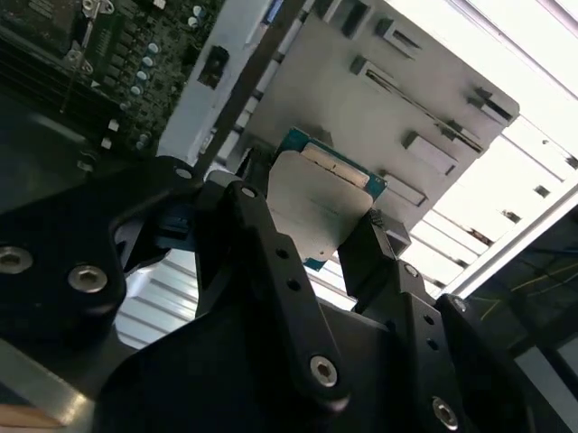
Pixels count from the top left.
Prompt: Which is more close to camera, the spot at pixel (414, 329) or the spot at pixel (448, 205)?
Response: The spot at pixel (414, 329).

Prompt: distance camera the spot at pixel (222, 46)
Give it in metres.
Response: 0.167 metres.

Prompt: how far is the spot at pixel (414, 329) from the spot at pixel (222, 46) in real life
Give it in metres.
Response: 0.147 metres.

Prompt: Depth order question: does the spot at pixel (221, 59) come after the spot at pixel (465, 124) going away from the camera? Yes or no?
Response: No.

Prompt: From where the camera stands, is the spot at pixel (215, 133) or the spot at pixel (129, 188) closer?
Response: The spot at pixel (129, 188).

